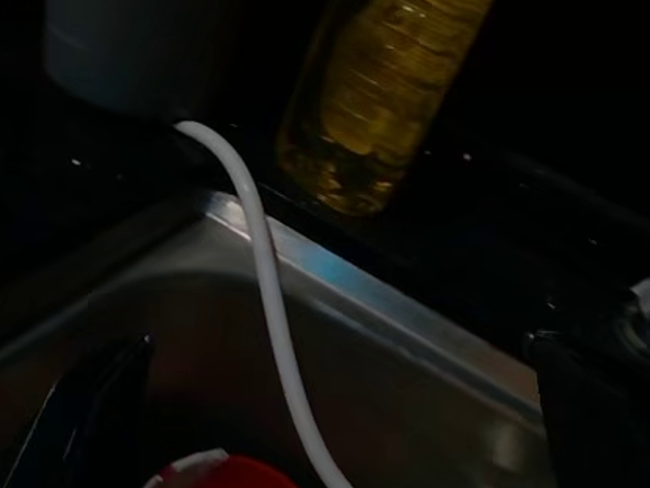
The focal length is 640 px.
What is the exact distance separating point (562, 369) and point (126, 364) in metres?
0.065

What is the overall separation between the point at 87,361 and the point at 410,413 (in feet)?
0.900

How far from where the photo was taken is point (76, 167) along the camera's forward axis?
299 millimetres

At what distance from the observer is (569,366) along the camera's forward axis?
95 millimetres

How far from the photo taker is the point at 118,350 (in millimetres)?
93

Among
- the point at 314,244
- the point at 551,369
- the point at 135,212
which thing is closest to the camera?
the point at 551,369

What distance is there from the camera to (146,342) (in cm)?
10.0

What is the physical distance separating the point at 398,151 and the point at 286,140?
0.224 ft

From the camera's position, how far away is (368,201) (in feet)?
1.199

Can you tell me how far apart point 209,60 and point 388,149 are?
0.364ft

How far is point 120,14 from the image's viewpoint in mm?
318

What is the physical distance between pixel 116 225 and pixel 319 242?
114mm

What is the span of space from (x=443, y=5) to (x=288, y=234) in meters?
0.142

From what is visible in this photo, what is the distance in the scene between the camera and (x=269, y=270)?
0.332m

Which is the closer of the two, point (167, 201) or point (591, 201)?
point (167, 201)

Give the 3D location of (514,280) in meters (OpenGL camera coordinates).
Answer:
(0.107, -0.020, -0.367)

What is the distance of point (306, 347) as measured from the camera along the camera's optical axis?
344mm

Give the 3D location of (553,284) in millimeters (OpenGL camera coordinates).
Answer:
(132, -23, -374)

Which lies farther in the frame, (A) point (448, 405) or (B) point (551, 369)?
(A) point (448, 405)

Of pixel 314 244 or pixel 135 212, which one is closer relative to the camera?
pixel 135 212

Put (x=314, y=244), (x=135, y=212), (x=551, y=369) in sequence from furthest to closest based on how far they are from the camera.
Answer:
1. (x=314, y=244)
2. (x=135, y=212)
3. (x=551, y=369)

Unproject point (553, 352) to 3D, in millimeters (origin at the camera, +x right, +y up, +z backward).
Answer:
(35, -17, -100)

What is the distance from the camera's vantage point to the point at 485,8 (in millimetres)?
311
